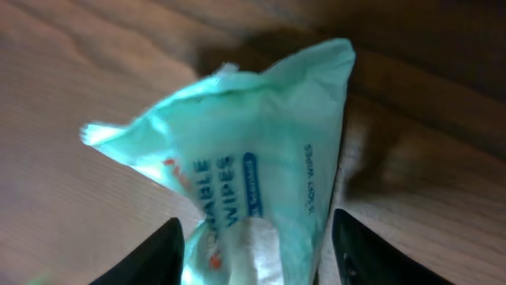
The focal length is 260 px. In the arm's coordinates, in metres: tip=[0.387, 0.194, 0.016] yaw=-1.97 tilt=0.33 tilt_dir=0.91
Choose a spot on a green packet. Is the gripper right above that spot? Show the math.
Green packet: pixel (234, 142)
Where the gripper would land: (268, 199)
Error right in the image ≈ -0.005 m
Error up in the image ≈ 0.036 m
Image right, in the arm's axes = (cos(yaw), sin(yaw)) = (cos(-1.97), sin(-1.97)) = (-0.389, -0.921)
Image up, in the arm's axes = (-sin(yaw), cos(yaw)) = (0.921, -0.389)
Move = error right * image right + error up * image up = -0.005 * (-0.389, -0.921) + 0.036 * (0.921, -0.389) = (0.035, -0.009) m
Goal = tip + move = (0.387, 0.194) + (0.035, -0.009) = (0.422, 0.185) m
Distance to move = sqrt(0.035^2 + (-0.009)^2) = 0.036 m
Lined up (within 0.02 m)? 0.036 >= 0.02, so no
